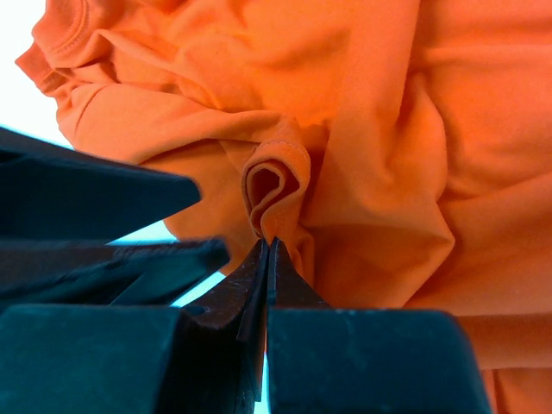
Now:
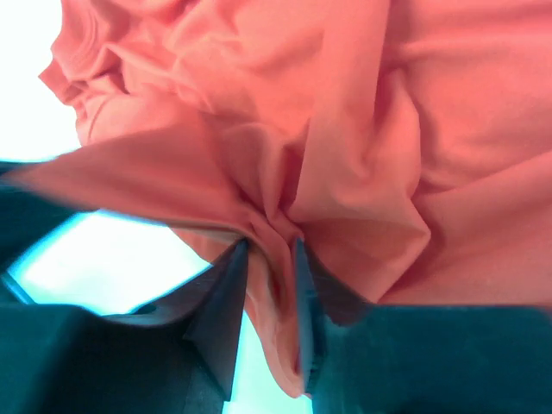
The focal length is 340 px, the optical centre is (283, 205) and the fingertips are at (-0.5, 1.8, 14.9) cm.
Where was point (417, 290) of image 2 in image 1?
[439, 299]
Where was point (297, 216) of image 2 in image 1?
[310, 220]
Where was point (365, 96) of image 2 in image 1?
[392, 99]
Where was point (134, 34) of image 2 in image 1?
[129, 22]
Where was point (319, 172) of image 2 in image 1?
[343, 175]
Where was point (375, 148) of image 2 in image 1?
[399, 153]
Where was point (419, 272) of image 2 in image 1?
[440, 281]
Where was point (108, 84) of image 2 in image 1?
[98, 73]
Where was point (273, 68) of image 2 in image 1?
[286, 66]
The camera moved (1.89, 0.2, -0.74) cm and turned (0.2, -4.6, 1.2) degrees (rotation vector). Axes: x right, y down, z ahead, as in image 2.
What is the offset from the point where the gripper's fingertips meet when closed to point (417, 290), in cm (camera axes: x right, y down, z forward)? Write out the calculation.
Same point in image 1: (439, 299)
Lens distortion: small
Corrected for the turn = (439, 299) rotated by (-0.2, 4.6, -1.2) degrees = (476, 301)
Shift in x = 476 - 417 = 59 px
Pixels from centre = 476 - 283 = 193 px
Depth = (focal length × move right - pixels from centre × move ahead) / shift = (340 × 1.89 - 193 × (-0.74)) / 59 = (642.6 - (-142.82)) / 59 = 785.42 / 59 = 13.3 cm
Right of the camera = (x - centre x) × depth / focal length = (417 - 283) × 13.3 / 340 = 5.2 cm
Down from the camera = (y - centre y) × depth / focal length = (290 - 205) × 13.3 / 340 = 3.3 cm
Offset = (right, down, depth) - fingertips = (5.2, 3.3, 13.3) - (-0.5, 1.8, 14.9) = (5.7, 1.5, -1.6) cm
Would the fingertips close on that exact spot? no
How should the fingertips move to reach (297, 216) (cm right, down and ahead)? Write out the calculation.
Same point in image 1: (310, 220)
Lens distortion: small
Corrected for the turn = (310, 220) rotated by (-0.2, 4.6, -1.2) degrees = (338, 220)
Shift in x = 338 - 297 = 41 px
Pixels from centre = 338 - 283 = 55 px
Depth = (focal length × move right - pixels from centre × move ahead) / shift = (340 × 1.89 - 55 × (-0.74)) / 41 = (642.6 - (-40.7)) / 41 = 683.3 / 41 = 16.7 cm
Right of the camera = (x - centre x) × depth / focal length = (297 - 283) × 16.7 / 340 = 0.7 cm
Down from the camera = (y - centre y) × depth / focal length = (216 - 205) × 16.7 / 340 = 0.5 cm
Offset = (right, down, depth) - fingertips = (0.7, 0.5, 16.7) - (-0.5, 1.8, 14.9) = (1.2, -1.3, 1.8) cm
Would the fingertips close on that exact spot? no
